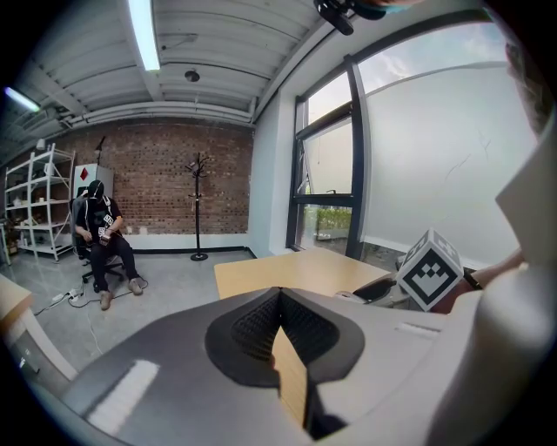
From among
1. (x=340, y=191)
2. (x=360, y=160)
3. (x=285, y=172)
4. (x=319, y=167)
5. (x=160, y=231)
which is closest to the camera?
(x=360, y=160)

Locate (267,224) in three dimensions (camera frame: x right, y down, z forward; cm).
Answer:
(-13.2, 2.1, 169.5)

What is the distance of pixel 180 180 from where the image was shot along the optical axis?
193.2 centimetres

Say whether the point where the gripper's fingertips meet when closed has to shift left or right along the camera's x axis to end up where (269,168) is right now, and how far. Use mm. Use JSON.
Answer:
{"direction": "left", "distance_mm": 118}

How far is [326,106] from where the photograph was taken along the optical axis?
1.199 metres

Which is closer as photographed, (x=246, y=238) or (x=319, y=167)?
(x=319, y=167)

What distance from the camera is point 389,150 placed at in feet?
2.292

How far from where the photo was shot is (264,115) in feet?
6.281

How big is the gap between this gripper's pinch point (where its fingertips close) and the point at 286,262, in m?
0.463

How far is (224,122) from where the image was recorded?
2069mm

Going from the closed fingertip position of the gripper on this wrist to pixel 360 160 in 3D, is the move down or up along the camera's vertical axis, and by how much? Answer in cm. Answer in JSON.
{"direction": "up", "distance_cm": 50.4}

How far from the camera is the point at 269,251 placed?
1.642 m

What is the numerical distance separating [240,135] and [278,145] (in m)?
1.323

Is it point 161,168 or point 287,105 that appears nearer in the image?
point 287,105

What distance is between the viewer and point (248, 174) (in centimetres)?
246.4

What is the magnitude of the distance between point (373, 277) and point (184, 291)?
1726 millimetres

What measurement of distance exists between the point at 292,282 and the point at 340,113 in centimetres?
141.5

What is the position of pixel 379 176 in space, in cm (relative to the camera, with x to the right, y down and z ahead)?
(74.7, -34.3, 80.0)

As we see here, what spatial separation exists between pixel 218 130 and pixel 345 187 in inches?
95.57

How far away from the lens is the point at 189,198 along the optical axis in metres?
2.056

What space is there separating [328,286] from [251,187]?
2364 mm

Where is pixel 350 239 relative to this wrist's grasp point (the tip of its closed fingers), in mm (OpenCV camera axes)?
(538, 70, 802)

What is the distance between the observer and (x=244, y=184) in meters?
2.458

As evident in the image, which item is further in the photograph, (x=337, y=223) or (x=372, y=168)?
(x=337, y=223)

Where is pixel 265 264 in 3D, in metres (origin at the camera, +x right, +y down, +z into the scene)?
(-0.053, 0.174, 0.533)

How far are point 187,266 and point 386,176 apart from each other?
257.2 centimetres

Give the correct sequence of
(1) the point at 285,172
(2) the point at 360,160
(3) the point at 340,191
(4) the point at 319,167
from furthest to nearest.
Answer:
(1) the point at 285,172
(4) the point at 319,167
(3) the point at 340,191
(2) the point at 360,160
